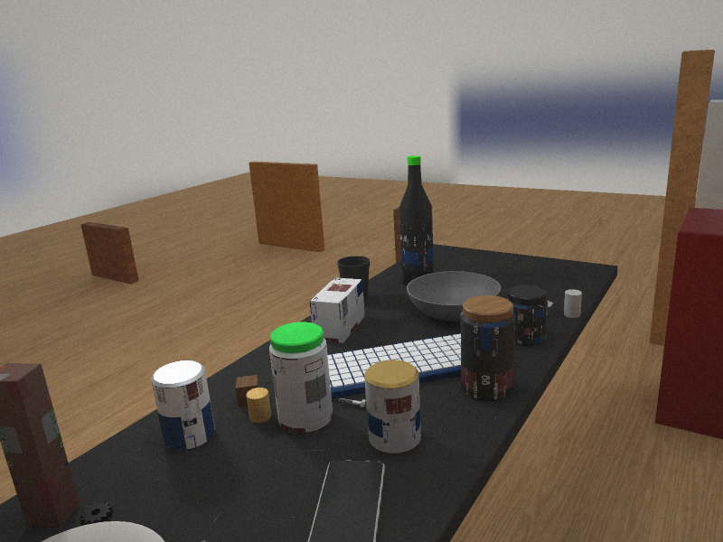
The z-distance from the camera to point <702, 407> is 70.9 inches.
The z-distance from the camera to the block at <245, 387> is 36.8 inches.
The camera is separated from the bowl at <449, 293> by 51.1 inches.
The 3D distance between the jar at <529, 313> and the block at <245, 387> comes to 20.0 inches.
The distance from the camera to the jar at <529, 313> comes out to 41.4 inches.
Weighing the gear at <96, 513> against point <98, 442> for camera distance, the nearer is the gear at <96, 513>.
